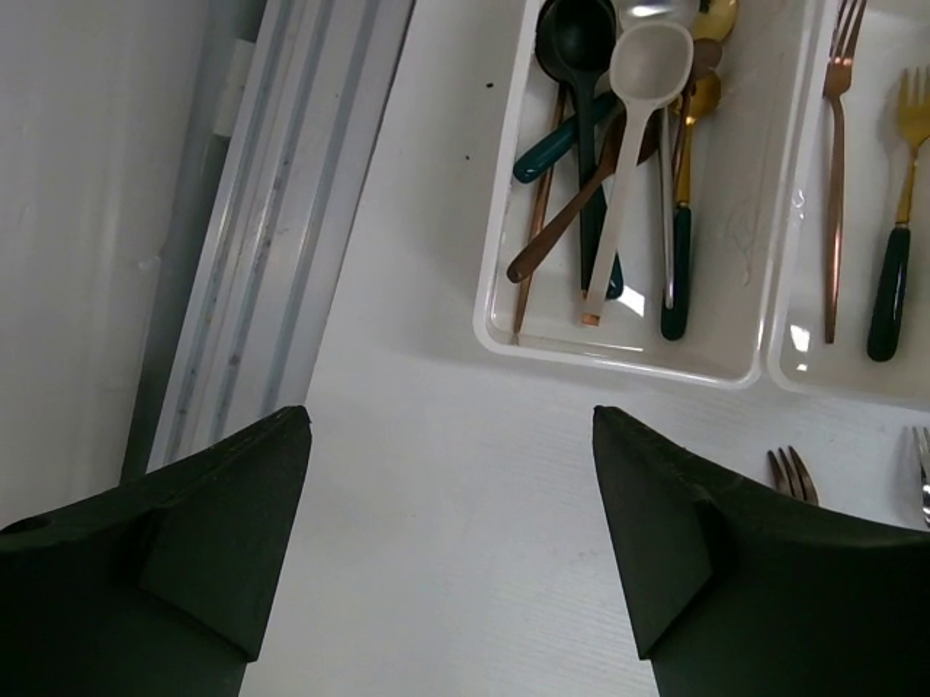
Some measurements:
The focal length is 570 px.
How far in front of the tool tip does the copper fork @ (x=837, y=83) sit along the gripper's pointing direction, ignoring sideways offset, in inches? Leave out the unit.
10.8
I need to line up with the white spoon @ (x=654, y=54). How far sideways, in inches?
right: 4.5
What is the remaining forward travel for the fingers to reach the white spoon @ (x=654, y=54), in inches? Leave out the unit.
10.3
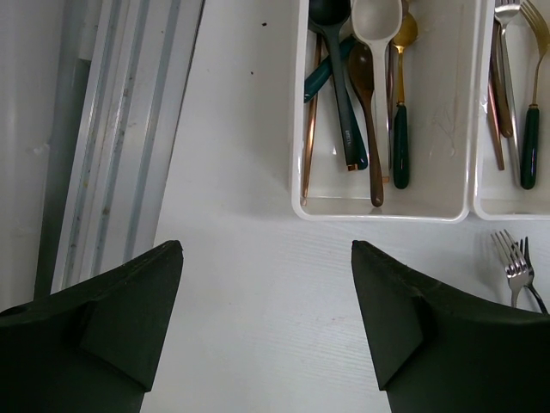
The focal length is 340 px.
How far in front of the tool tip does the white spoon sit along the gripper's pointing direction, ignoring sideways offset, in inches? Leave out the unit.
9.6
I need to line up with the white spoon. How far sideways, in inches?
right: 3.8
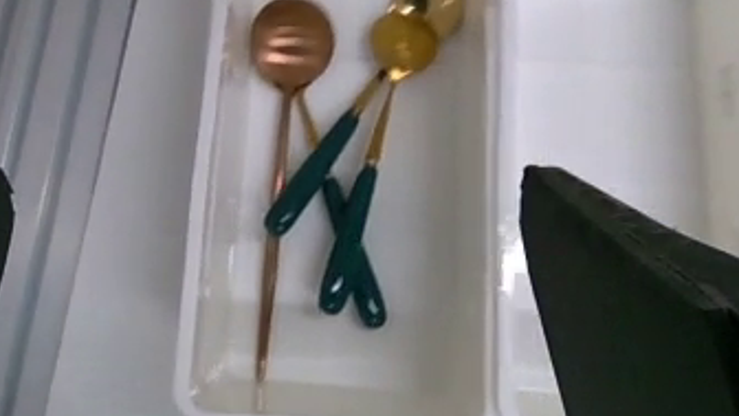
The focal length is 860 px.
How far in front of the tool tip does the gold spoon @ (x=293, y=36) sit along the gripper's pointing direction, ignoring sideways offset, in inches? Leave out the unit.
9.9
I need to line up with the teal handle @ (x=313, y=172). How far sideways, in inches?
right: 0.7
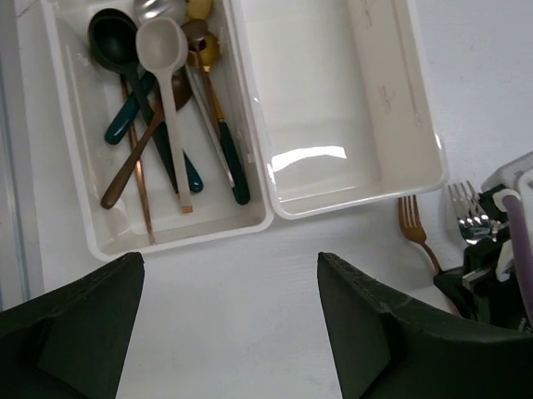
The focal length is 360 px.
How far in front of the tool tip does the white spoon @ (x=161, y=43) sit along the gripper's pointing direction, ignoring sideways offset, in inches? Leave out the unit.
9.9
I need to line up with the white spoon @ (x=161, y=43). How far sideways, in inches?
left: 2.6
